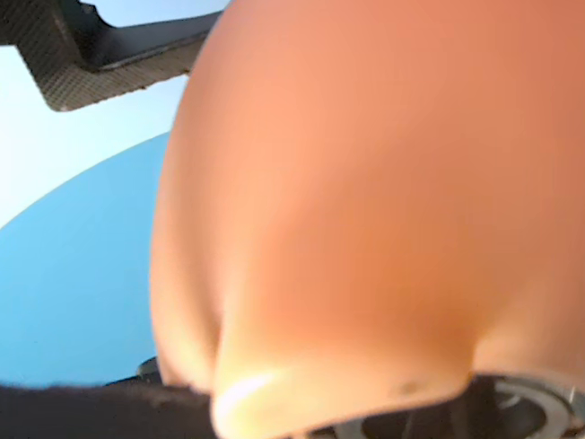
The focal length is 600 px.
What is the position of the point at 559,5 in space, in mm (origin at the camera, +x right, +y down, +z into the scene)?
(36, -27, 75)

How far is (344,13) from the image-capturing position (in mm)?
79

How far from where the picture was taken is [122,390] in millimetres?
104

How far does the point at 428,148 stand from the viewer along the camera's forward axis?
0.073m

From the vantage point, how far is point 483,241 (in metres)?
0.072

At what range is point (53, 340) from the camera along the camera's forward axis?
76.9cm

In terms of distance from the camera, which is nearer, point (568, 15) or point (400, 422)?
point (568, 15)

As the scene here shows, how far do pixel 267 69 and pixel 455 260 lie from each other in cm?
3.5

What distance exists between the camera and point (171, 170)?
97 mm

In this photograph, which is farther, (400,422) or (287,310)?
(400,422)

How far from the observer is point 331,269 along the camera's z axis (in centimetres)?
7.4

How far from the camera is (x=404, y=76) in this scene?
0.075 metres

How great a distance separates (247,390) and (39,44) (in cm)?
13.0

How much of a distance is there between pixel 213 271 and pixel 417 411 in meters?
0.037

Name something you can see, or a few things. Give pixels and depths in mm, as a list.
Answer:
- round grey plug (548,417): 91 mm

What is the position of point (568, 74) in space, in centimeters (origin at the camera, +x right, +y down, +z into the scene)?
(3.6, -1.7, 7.2)
